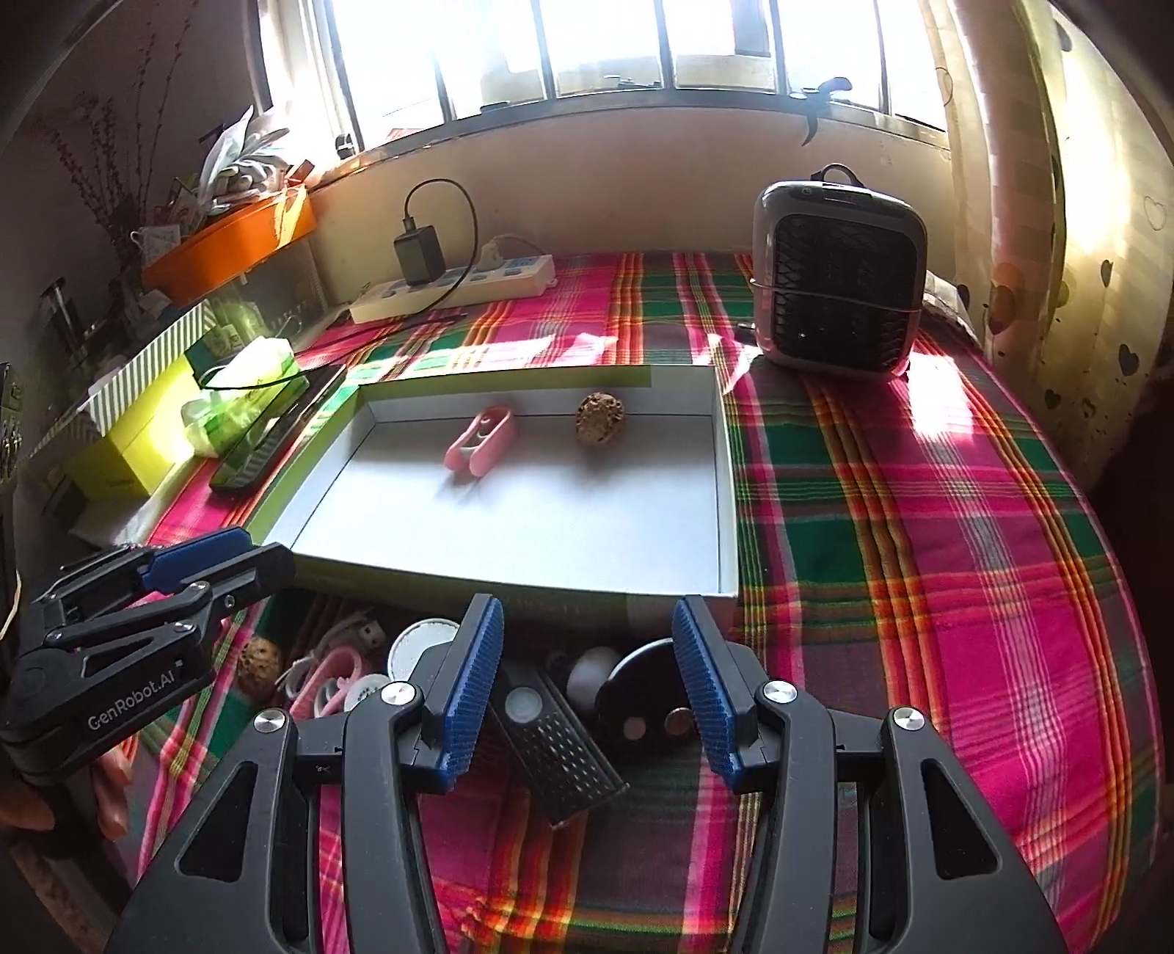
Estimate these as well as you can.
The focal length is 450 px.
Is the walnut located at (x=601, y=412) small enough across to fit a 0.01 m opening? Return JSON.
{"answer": false}
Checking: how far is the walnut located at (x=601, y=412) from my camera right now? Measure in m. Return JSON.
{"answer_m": 0.233}
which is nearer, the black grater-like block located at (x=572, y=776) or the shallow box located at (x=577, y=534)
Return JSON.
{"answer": "black grater-like block"}
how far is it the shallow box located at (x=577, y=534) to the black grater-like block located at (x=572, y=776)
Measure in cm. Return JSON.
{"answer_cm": 11.5}
